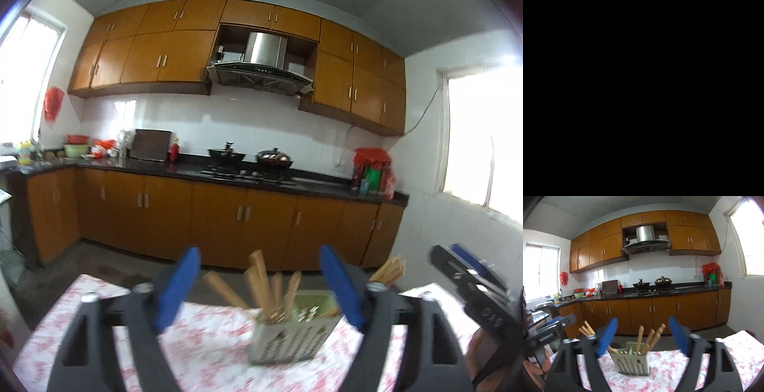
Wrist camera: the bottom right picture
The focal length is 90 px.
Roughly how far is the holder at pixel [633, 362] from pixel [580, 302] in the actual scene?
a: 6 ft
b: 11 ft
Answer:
a
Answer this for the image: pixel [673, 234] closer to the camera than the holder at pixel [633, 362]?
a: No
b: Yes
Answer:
a
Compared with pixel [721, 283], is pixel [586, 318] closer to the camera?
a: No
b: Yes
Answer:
a
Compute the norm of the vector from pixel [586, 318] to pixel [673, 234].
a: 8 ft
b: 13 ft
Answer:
a
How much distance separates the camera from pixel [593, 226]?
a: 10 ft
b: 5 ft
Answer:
b
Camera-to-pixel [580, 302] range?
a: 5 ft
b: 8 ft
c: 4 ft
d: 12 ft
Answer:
a
